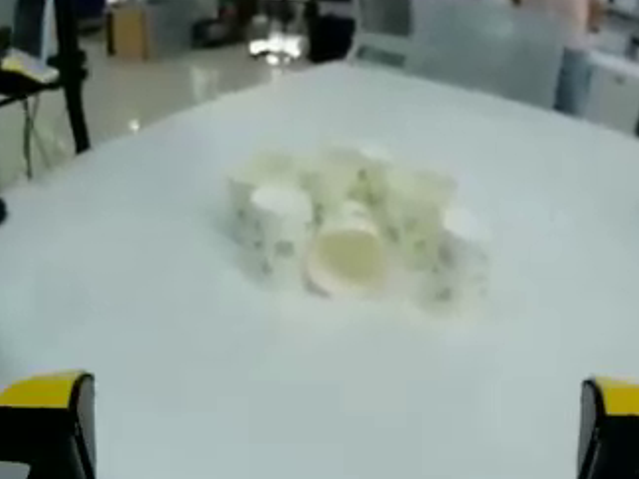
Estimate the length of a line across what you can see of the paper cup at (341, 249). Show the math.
Actual size ≈ 6.6 cm
Edge pixels: (310, 249), (385, 249)
Size in the image = 385 - 310 = 75 px
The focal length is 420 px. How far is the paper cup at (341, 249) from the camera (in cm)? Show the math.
Distance = focal length · actual size / size in the image = 420 · 6.6 / 75 = 37.0 cm
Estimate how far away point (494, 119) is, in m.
0.89
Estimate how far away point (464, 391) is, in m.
0.29
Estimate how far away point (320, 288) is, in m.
0.39
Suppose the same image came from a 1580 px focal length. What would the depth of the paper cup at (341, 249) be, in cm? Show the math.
Distance = focal length · actual size / size in the image = 1580 · 6.6 / 75 = 139.0 cm
